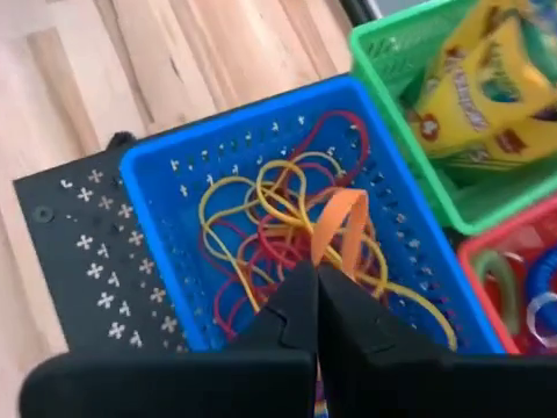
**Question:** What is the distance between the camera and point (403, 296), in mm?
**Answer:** 185mm

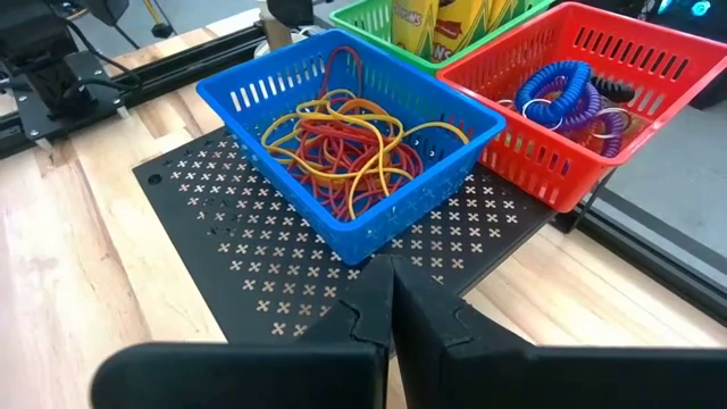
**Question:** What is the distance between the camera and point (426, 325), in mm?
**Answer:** 68mm

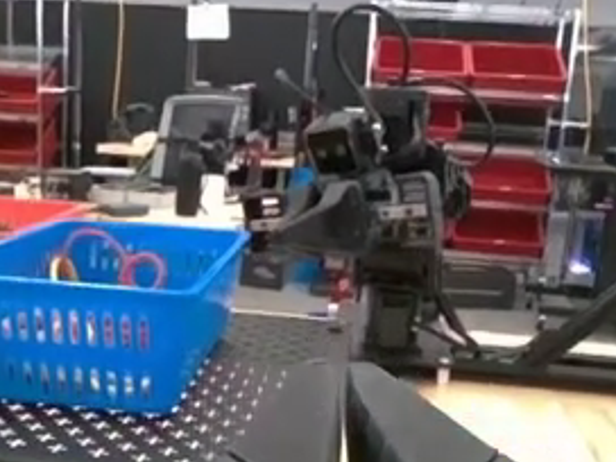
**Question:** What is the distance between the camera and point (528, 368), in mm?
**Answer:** 754mm

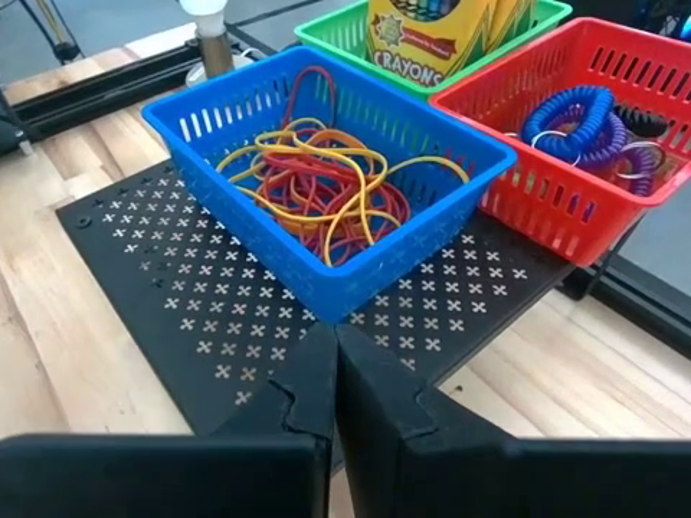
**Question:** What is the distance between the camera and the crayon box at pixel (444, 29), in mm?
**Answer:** 279mm

